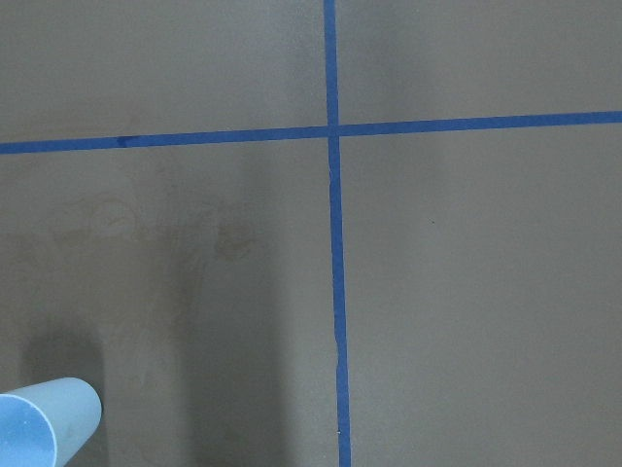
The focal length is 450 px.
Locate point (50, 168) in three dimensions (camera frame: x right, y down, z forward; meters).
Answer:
(-0.236, -0.057, 0.405)

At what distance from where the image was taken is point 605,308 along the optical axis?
38.0 cm

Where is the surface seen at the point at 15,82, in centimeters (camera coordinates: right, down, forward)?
(-27.2, -13.7, 40.9)

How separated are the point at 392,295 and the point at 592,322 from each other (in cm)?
17.1

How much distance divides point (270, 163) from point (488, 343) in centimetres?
24.4

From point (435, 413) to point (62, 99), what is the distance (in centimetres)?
43.3

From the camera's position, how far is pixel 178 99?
402mm

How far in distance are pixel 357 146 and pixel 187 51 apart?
176mm

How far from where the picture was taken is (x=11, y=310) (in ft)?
1.32

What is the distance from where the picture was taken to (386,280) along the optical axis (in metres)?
0.39

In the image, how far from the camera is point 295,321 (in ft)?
1.28

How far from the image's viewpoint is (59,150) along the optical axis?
40.4 cm

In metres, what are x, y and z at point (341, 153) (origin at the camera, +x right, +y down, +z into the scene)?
(0.027, -0.069, 0.394)

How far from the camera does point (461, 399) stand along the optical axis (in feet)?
1.26

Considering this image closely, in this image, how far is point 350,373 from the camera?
0.39 m

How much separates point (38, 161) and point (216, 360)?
0.791 ft

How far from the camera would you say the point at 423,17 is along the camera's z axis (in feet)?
1.29

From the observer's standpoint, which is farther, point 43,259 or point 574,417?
point 43,259

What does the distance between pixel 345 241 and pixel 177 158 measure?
16.7 cm
